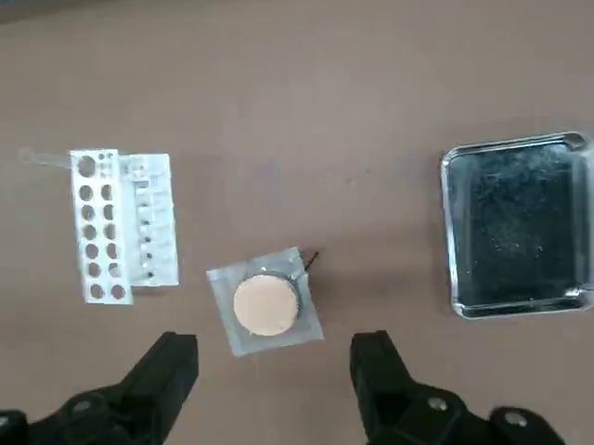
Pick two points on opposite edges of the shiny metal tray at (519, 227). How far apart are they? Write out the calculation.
Actual span ≈ 26.7 cm
Opposite edges: (515, 139), (529, 314)
Apparent span = √((529 − 515)² + (314 − 139)²) = 176 px
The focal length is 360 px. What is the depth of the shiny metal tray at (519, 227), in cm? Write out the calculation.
Distance = focal length × actual span / apparent span = 360 × 26.7 / 176 = 54.6 cm
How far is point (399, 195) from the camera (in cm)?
55.4
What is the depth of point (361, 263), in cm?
57.4
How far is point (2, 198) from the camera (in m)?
0.63
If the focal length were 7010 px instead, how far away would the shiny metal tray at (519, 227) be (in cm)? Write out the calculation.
Distance = focal length × actual span / apparent span = 7010 × 26.7 / 176 = 1063.4 cm
